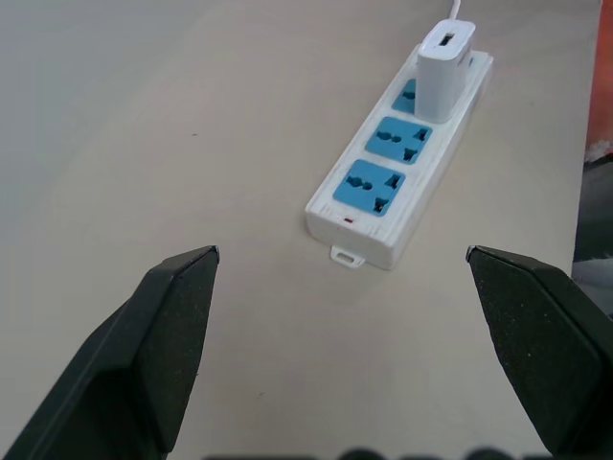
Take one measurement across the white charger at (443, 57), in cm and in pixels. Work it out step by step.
Actual span ~ 6.0 cm
Endpoints: (435, 121), (449, 19)
Span in pixels = sqrt((449 - 435)**2 + (121 - 19)**2) = 103 px
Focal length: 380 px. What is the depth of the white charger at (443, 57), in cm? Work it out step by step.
Depth = focal length * actual span / span in pixels = 380 * 6.0 / 103 = 22.1 cm
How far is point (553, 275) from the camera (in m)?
0.075
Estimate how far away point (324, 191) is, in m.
0.235
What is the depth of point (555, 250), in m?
0.227
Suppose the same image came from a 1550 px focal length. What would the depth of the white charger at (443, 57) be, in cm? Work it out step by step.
Depth = focal length * actual span / span in pixels = 1550 * 6.0 / 103 = 90.3 cm
